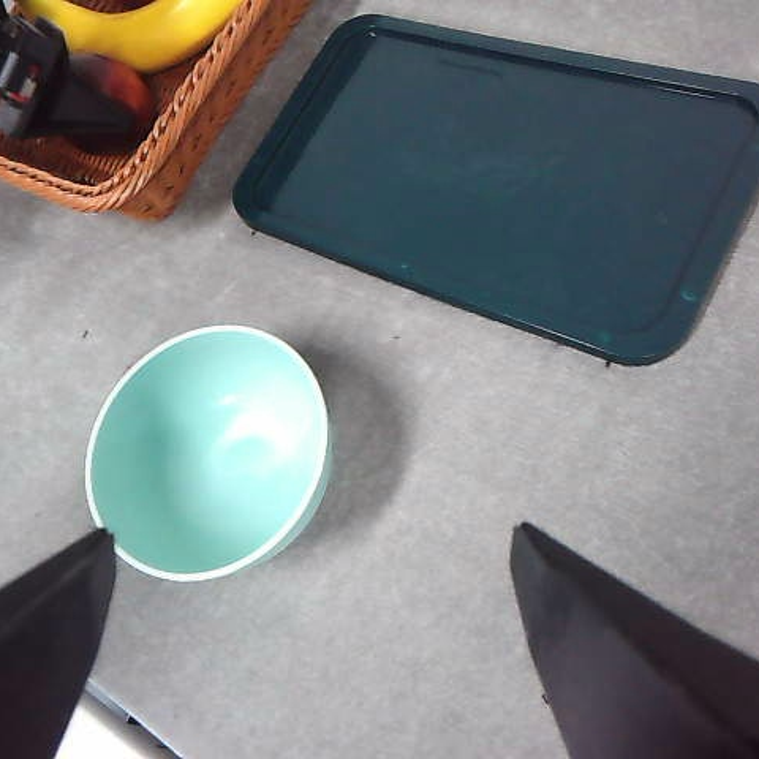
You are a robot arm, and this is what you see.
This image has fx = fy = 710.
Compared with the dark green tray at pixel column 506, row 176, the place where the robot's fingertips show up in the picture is lower.
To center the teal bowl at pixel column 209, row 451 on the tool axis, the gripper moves 2.1 inches left and 3.9 inches down.
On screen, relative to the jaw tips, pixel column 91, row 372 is higher.
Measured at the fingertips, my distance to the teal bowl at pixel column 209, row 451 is 10.1 inches.
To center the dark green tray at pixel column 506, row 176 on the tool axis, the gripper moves 4.1 inches right and 1.3 inches up.
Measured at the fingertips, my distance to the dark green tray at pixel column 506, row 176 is 12.5 inches.
